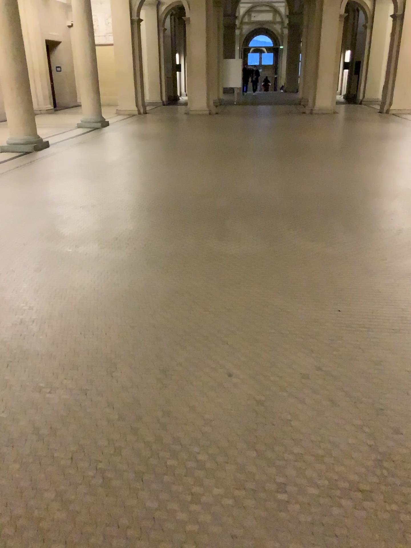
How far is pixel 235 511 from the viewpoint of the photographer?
63.8 inches

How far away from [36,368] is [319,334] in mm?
1615

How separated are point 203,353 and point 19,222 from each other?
312 centimetres

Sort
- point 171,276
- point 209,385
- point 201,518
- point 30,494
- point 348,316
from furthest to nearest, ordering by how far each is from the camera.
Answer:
point 171,276 → point 348,316 → point 209,385 → point 30,494 → point 201,518

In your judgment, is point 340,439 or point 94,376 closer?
point 340,439

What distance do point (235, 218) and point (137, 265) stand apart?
4.78 ft

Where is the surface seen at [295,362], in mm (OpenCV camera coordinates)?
(491, 507, 2457)

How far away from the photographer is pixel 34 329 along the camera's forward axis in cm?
280

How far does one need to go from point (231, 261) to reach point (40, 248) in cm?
175

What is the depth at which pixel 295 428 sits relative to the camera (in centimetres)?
199

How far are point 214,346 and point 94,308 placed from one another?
0.93 m

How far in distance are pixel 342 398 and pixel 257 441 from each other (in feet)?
1.69

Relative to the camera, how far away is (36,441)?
195cm

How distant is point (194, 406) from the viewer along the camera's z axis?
2133 mm

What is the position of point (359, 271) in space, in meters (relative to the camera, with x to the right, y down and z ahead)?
(1.20, 0.03, 3.52)

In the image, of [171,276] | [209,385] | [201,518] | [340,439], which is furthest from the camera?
[171,276]

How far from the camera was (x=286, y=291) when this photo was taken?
3.23 m

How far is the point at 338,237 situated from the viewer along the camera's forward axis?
4227 millimetres

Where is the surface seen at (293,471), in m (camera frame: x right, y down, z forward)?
(0.35, 0.80, 1.78)

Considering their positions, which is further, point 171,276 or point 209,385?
point 171,276

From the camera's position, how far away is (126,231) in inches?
175

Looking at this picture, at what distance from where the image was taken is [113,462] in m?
1.83

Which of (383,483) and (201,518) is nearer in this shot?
(201,518)
